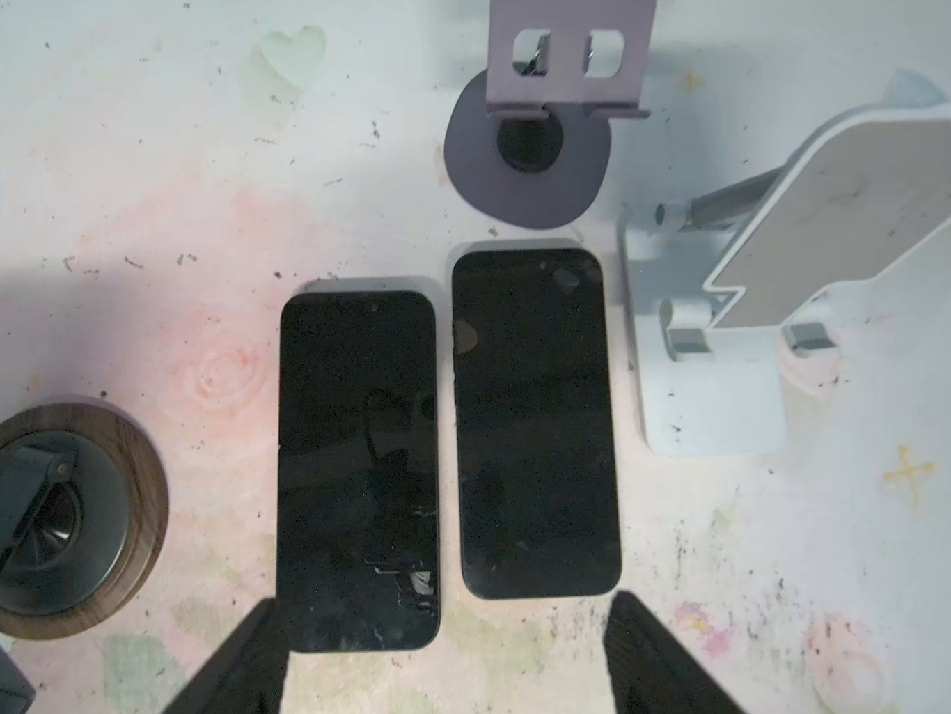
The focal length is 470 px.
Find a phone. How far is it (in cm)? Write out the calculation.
Location: (356, 536)
Endpoints: (278, 473), (436, 470)
Size in pixels = √((436 − 278)² + (473 − 470)²) = 158 px
Real size ≈ 7.2 cm
Distance from the camera = focal length × real size ÷ size in pixels = 470 × 7.2 ÷ 158 = 21.4 cm
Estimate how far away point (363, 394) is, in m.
0.219
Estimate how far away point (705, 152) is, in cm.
24.7
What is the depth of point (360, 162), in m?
0.241
